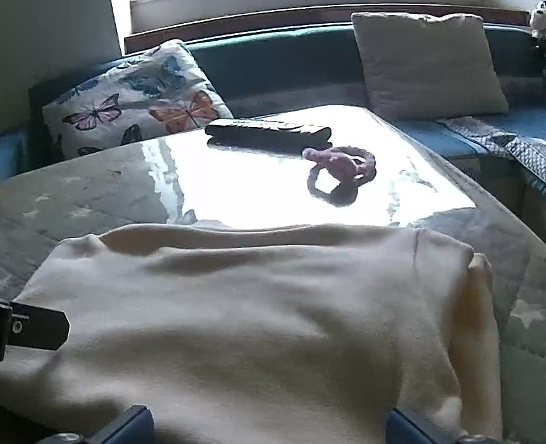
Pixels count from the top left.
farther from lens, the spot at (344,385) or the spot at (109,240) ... The spot at (109,240).
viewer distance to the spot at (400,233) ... 24.5 centimetres.
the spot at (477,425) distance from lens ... 14.7 centimetres.
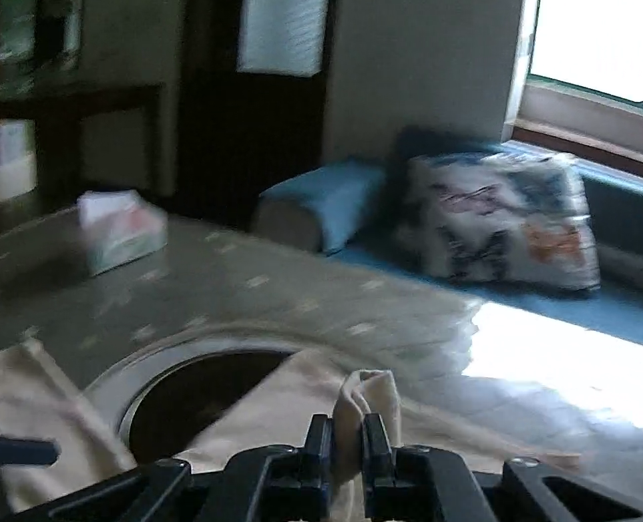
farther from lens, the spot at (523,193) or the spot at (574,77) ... The spot at (574,77).
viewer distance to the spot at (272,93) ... 237.4 centimetres.
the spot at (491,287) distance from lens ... 144.6 centimetres.
